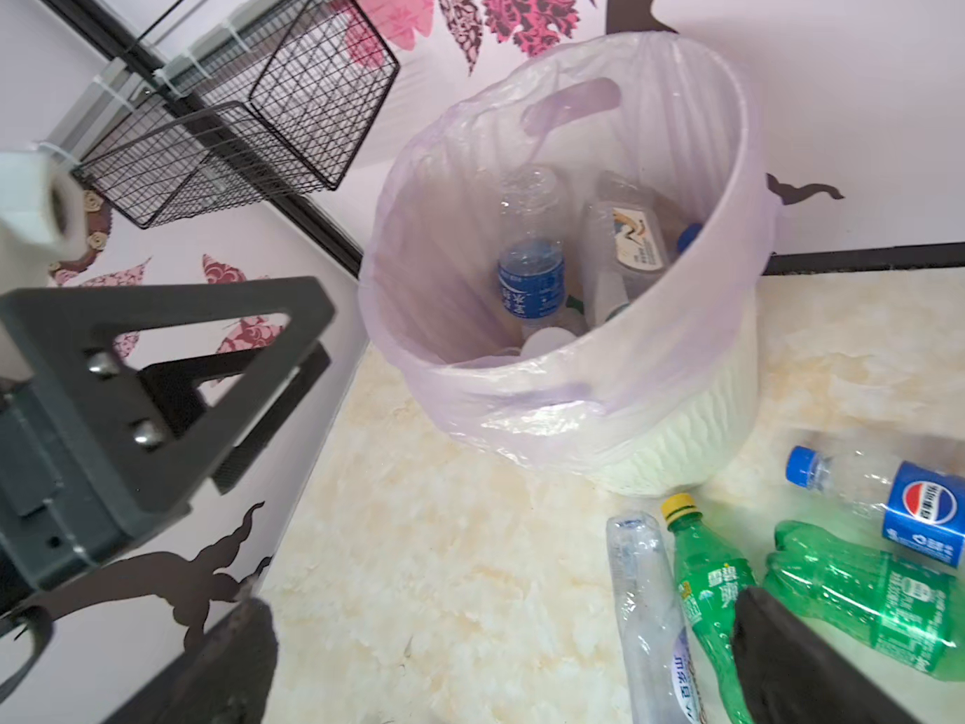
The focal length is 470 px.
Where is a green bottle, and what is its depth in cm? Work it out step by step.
Position in the image: (902, 606)
Endpoints: (907, 664), (948, 574)
Span in pixels = √((948 - 907)² + (664 - 574)²) = 99 px
Actual span ≈ 6.0 cm
Distance from the camera = focal length · actual span / span in pixels = 470 · 6.0 / 99 = 28.5 cm
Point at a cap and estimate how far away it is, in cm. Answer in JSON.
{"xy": [804, 458], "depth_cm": 38.9}
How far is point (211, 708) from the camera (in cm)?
7.6
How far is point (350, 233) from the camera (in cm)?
81.3
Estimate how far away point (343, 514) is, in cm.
66.3
